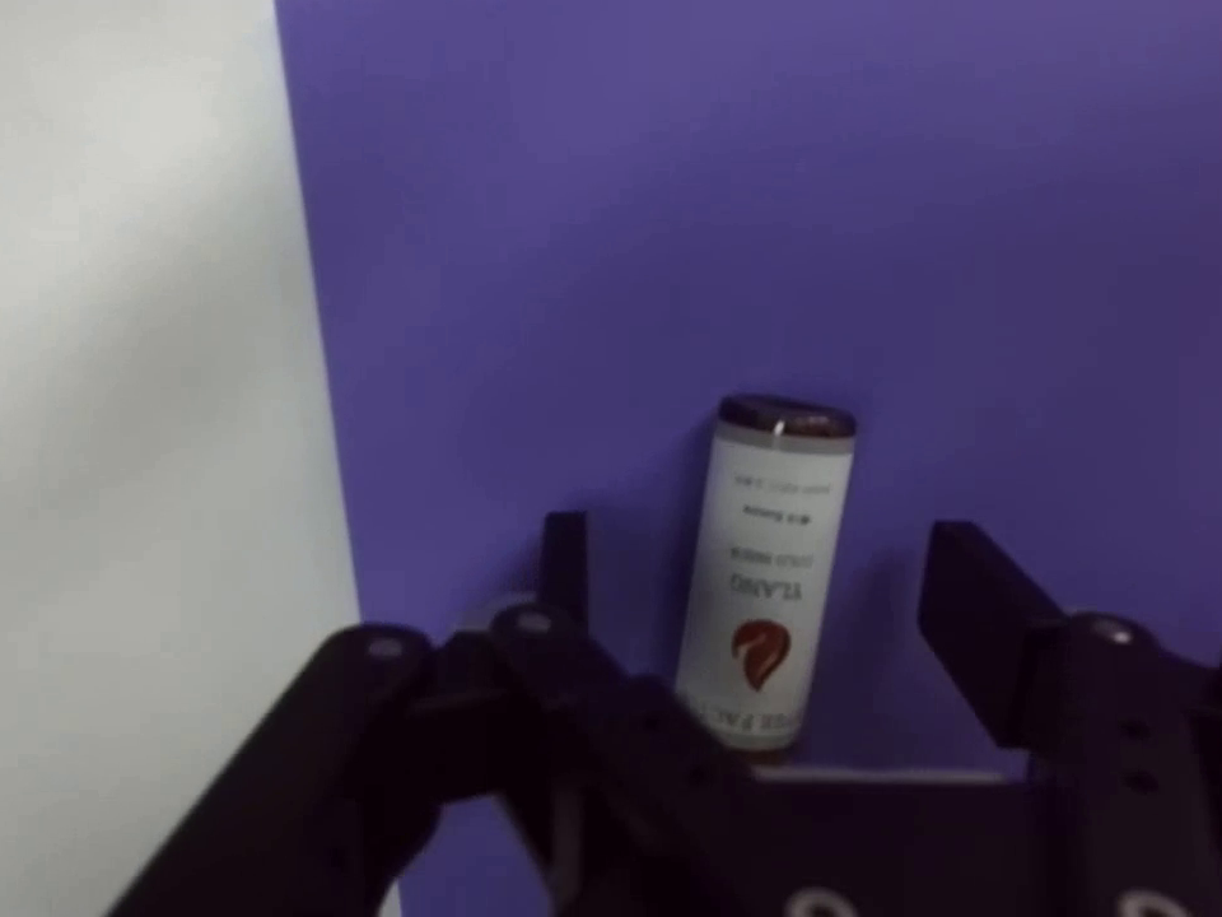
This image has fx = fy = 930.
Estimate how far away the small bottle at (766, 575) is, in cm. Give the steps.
Real span ~ 2.3 cm
Edges: (694, 562), (827, 587)
Span in the image = sqrt((827 - 694)**2 + (587 - 562)**2) = 135 px
Depth = focal length * real span / span in the image = 930 * 2.3 / 135 = 15.8 cm
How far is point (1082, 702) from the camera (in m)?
0.100
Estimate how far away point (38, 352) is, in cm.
16.1
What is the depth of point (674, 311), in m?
0.168
